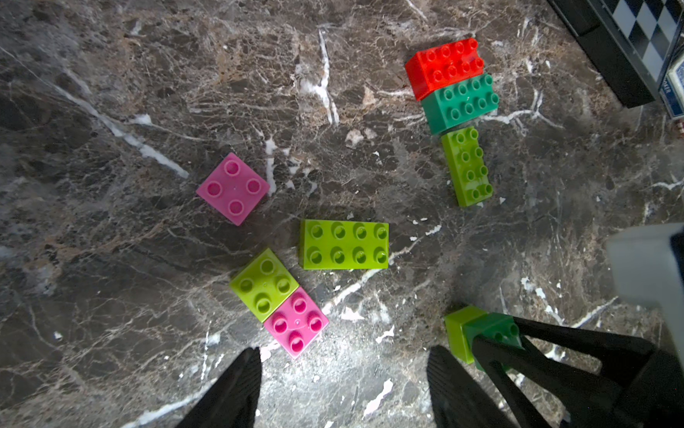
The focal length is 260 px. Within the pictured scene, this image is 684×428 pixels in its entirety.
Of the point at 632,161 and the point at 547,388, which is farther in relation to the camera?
the point at 632,161

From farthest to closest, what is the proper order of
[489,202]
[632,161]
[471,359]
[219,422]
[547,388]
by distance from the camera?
1. [632,161]
2. [489,202]
3. [471,359]
4. [547,388]
5. [219,422]

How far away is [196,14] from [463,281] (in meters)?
0.29

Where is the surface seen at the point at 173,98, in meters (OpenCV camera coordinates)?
(-0.112, -0.072, 0.170)

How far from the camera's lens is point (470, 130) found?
0.23 metres

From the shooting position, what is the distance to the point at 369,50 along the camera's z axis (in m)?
0.22

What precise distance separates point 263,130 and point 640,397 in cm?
24.8

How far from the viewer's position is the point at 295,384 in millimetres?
187

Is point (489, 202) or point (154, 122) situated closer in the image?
point (154, 122)

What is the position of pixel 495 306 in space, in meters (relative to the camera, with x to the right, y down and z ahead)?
(0.146, 0.082, 0.251)

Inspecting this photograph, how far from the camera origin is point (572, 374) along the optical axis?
0.14m

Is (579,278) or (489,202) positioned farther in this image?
(579,278)

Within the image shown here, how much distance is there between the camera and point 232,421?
7.1 centimetres

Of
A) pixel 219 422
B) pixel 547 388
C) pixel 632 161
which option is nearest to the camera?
pixel 219 422

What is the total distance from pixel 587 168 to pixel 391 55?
26.7cm

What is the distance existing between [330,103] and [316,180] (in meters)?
0.06

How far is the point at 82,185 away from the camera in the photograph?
0.500 ft

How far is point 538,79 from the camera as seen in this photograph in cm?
28.6

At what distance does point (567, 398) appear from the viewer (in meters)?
0.13

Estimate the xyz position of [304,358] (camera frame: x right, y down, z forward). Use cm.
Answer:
(-2.7, 9.8, 19.0)

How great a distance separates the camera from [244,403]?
7.8 centimetres

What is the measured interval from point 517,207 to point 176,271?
30.4 cm

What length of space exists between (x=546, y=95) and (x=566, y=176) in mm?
87
